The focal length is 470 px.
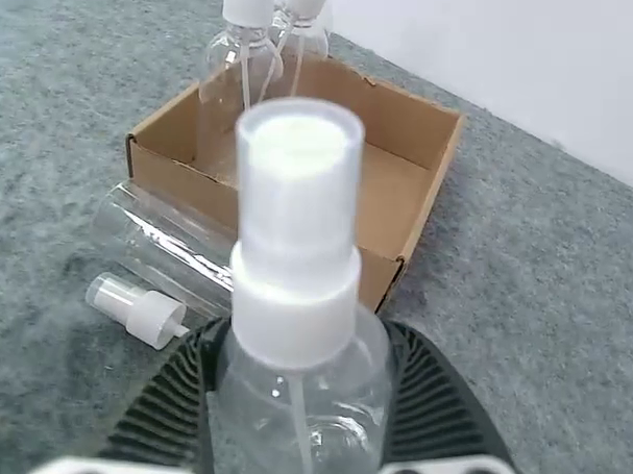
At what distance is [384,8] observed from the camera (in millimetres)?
438

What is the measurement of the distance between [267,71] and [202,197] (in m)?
0.075

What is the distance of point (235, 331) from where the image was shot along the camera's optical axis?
101 mm

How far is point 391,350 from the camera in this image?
0.109 meters

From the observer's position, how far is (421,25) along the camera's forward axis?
0.429m

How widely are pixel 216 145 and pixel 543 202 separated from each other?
0.250 metres

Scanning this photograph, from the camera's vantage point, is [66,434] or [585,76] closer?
[66,434]

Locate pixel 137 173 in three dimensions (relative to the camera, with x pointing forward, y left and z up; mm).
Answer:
(259, 98, 35)

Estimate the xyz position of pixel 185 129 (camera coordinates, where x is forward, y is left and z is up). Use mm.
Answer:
(288, 80, 65)

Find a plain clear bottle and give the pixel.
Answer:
(301, 390)

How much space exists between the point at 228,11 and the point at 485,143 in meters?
0.261

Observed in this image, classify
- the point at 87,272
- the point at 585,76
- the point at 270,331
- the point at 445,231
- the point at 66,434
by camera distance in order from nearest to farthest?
1. the point at 270,331
2. the point at 66,434
3. the point at 87,272
4. the point at 445,231
5. the point at 585,76

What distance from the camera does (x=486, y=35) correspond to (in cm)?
40.7

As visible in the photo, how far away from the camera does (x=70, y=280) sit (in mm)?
238

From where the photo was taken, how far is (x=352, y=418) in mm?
103

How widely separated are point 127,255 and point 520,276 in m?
0.240

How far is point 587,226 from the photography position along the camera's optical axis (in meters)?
0.352

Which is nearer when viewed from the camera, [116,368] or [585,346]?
[116,368]
